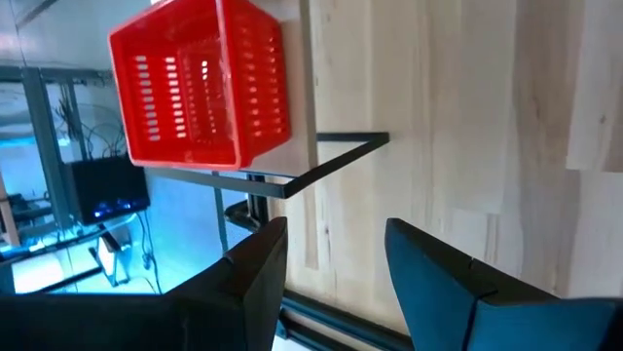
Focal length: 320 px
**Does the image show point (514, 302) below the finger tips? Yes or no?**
yes

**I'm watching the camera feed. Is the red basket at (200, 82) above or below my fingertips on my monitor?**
above

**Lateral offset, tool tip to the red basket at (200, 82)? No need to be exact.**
12 cm left

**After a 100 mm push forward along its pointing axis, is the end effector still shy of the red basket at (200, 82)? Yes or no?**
yes

